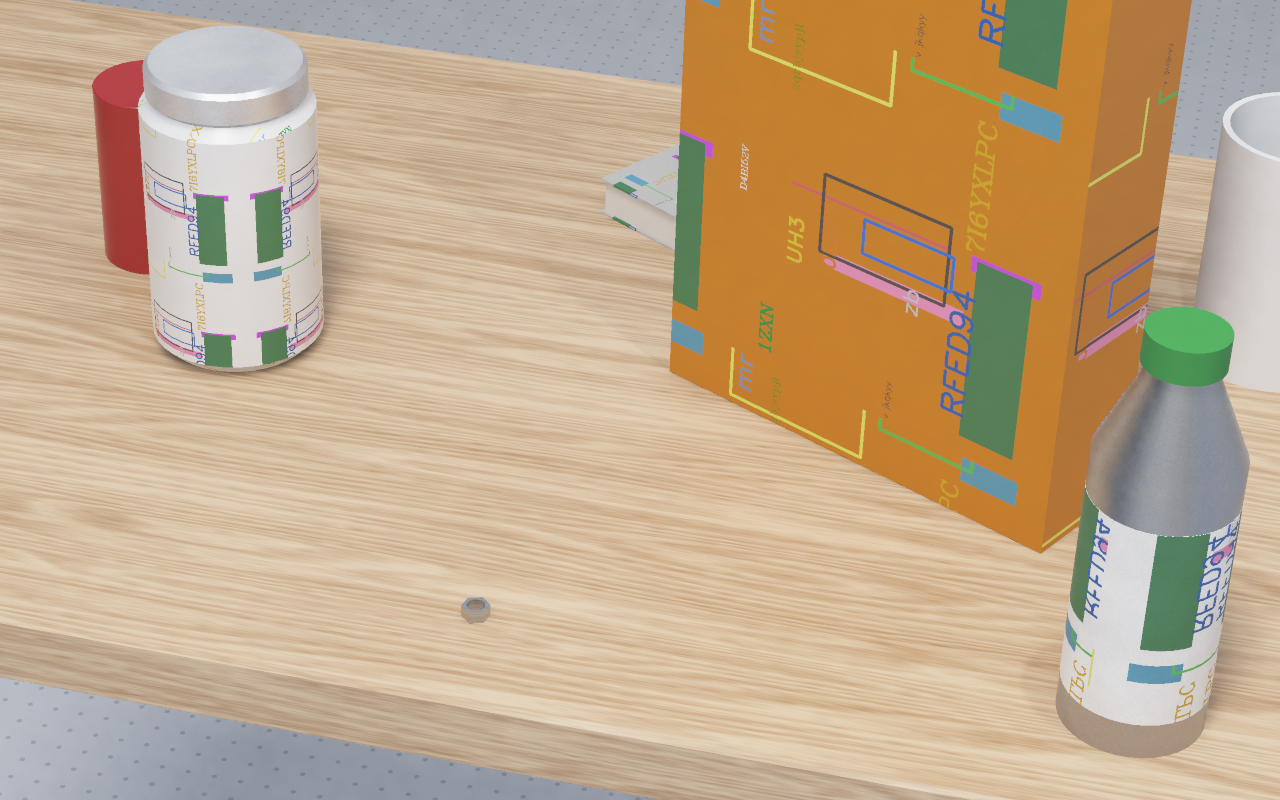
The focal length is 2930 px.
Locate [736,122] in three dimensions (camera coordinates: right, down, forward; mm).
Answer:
(38, -110, 1166)

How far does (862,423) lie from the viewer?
1186mm

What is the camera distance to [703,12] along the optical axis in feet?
3.79

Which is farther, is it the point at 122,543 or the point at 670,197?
the point at 670,197

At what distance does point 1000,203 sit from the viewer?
1.09m

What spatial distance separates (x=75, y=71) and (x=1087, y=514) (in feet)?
2.19

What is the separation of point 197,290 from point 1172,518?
1.433 ft

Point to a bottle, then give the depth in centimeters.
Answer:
(1156,546), 99.6 centimeters

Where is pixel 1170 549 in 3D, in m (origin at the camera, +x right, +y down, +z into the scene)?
(0.180, 0.051, 0.996)

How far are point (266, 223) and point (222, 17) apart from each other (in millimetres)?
2498

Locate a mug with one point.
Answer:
(1246,241)

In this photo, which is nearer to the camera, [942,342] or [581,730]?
[581,730]

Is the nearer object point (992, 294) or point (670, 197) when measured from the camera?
point (992, 294)

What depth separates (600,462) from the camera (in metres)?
1.19

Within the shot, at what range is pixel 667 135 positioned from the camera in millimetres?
1435

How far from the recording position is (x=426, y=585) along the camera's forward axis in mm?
1119

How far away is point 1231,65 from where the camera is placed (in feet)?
11.86

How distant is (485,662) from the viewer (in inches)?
42.53

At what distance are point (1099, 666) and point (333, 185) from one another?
1.656ft
